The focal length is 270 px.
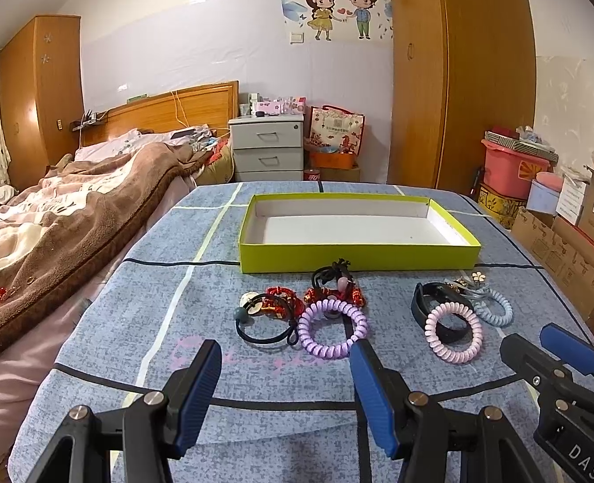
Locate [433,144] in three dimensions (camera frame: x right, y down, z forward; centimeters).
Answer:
(62.0, -45.3, 107.6)

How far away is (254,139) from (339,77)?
2.626 ft

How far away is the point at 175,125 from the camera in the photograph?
1.672m

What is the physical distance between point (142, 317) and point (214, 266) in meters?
0.096

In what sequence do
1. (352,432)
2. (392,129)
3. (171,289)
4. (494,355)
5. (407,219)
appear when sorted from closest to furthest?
(352,432), (494,355), (171,289), (407,219), (392,129)

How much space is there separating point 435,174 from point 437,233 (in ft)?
3.001

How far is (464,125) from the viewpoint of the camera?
37.52 inches

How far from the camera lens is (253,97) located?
65.13 inches

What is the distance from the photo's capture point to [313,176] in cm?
164.3

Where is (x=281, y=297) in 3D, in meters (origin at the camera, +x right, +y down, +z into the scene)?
(-0.013, 0.048, 0.230)

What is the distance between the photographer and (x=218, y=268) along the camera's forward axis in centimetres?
27.7

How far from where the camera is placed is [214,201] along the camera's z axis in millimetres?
460

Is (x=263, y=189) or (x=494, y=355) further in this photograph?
(x=263, y=189)

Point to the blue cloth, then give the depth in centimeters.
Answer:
(209,324), 21.4 centimeters

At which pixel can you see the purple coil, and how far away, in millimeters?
[332, 328], 211 millimeters

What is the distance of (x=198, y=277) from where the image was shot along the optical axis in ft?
0.883

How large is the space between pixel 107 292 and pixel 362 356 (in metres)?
0.265

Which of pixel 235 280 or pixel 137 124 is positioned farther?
pixel 137 124

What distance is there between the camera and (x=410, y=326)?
8.31 inches
